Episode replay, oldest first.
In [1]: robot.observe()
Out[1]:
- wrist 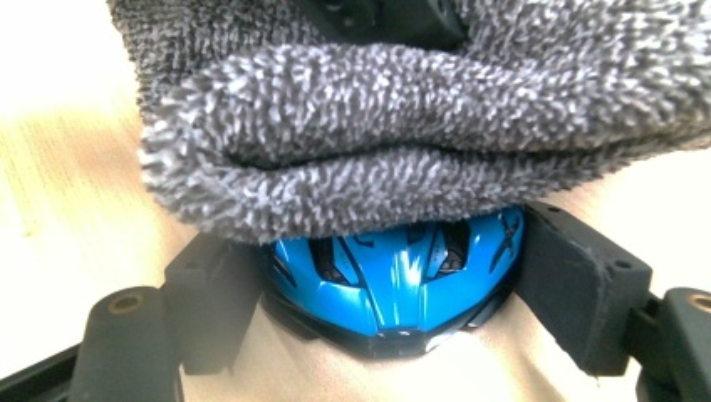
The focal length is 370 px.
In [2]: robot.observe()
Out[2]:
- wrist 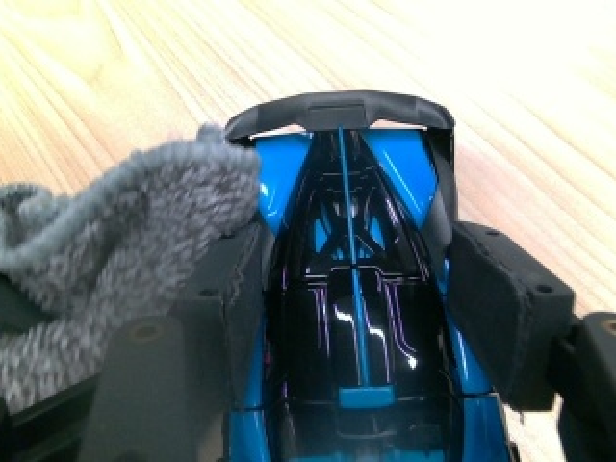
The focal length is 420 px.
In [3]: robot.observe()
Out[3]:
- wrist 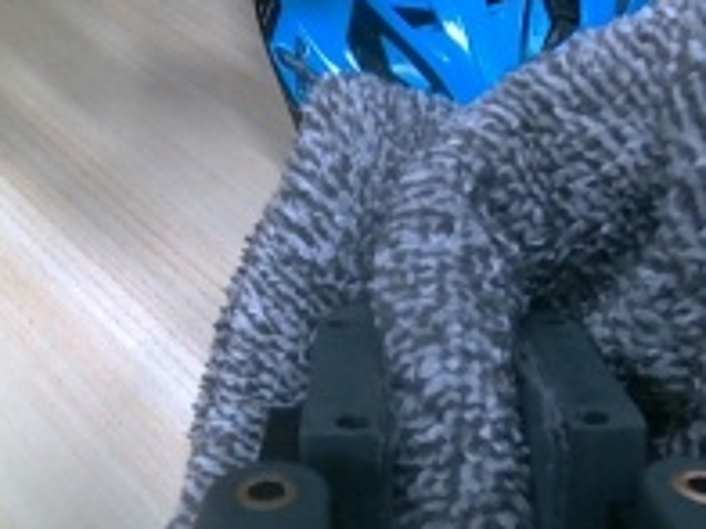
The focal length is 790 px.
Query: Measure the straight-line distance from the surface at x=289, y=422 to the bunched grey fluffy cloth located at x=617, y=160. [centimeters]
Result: 4.6 cm.
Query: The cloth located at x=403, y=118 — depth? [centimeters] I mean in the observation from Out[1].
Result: 5.2 cm.
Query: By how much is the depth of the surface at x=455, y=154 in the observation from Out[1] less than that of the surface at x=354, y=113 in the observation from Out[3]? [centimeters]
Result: 4.3 cm.
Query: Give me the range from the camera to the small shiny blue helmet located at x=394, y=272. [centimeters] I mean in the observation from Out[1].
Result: 8.5 cm.
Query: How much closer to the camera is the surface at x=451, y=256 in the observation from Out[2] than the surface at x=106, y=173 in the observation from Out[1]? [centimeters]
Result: 3.4 cm.
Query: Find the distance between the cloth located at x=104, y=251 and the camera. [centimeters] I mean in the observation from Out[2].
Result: 10.4 cm.
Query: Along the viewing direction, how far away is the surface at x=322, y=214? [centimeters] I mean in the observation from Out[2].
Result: 9.8 cm.
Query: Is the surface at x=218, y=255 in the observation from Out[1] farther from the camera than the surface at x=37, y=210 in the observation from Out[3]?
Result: Nope.
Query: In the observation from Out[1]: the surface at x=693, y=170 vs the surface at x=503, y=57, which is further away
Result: The surface at x=693, y=170.
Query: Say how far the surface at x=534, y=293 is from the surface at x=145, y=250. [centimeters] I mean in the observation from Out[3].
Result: 8.3 cm.
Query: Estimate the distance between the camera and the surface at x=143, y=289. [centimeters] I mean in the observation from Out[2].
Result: 9.4 cm.
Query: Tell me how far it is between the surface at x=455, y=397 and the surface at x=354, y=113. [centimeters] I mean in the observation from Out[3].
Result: 4.2 cm.
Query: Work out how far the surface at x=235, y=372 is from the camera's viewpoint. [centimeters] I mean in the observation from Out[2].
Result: 7.2 cm.
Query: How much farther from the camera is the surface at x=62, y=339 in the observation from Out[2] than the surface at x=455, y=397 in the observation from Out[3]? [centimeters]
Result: 2.2 cm.
